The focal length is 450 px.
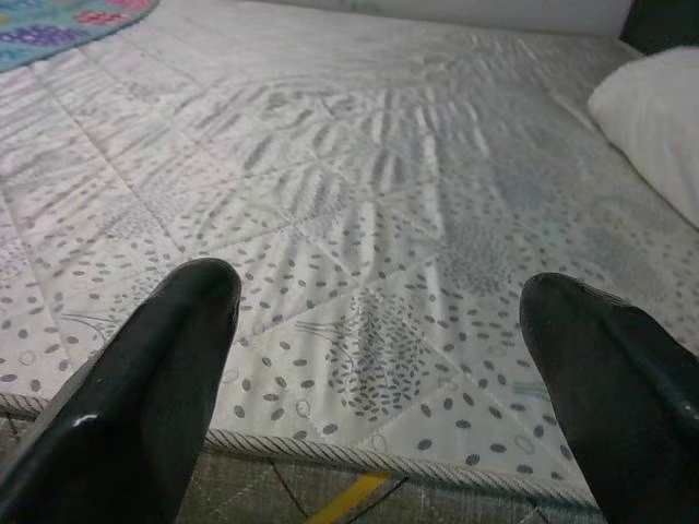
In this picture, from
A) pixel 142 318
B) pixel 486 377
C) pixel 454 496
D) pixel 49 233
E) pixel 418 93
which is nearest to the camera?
pixel 142 318

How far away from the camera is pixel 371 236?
1.257 ft

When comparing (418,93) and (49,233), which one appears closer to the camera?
(49,233)

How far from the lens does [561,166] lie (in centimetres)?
54.6

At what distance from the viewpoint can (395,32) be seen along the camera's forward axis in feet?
3.520

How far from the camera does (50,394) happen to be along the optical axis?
24.1cm

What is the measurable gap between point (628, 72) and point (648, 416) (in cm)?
73.0

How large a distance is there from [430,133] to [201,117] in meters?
0.296

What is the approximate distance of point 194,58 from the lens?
760mm

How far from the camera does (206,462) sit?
0.753 ft

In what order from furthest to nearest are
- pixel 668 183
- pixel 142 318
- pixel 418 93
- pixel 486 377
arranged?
pixel 418 93
pixel 668 183
pixel 486 377
pixel 142 318

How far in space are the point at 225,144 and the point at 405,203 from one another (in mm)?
222

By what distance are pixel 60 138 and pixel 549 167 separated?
0.568 m

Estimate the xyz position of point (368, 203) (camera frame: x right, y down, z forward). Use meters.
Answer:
(0.014, -0.055, 0.426)

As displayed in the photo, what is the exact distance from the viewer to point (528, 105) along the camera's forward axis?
719 mm

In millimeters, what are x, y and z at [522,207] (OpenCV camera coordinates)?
(171, -53, 448)

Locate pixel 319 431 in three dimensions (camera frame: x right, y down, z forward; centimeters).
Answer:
(-1.9, 9.2, 23.7)

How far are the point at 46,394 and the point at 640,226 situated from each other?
1.697 ft

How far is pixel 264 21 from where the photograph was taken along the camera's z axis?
104.8 cm

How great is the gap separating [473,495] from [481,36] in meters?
1.138

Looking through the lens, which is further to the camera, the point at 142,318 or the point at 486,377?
the point at 486,377

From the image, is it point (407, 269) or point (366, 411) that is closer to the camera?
point (366, 411)

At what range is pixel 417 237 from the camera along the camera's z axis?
38.8cm
